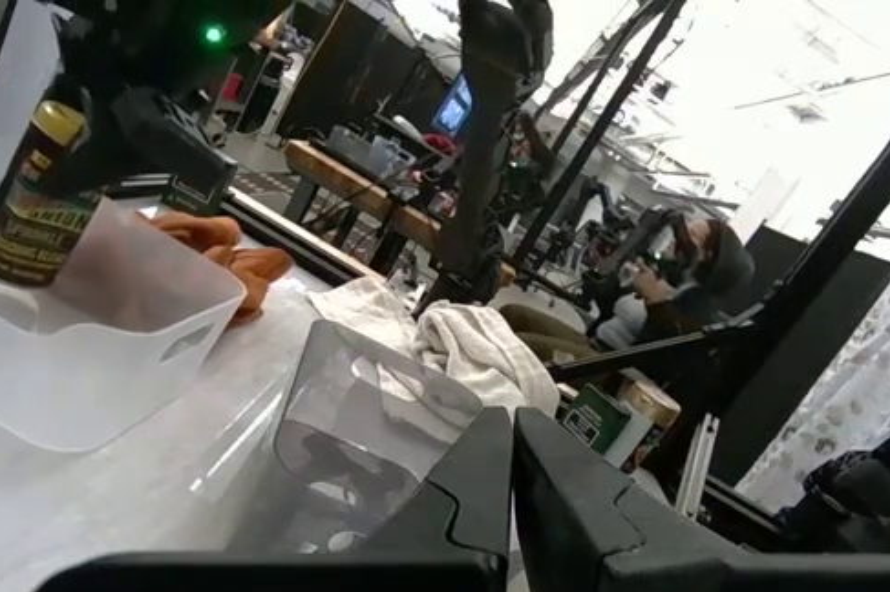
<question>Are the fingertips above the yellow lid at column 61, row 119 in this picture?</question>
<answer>no</answer>
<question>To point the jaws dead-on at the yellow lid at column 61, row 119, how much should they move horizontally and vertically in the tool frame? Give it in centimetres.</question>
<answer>23.6 centimetres left, 5.6 centimetres up</answer>
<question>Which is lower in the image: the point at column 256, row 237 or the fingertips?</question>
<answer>the fingertips</answer>
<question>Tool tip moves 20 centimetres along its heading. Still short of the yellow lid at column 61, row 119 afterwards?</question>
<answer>yes</answer>
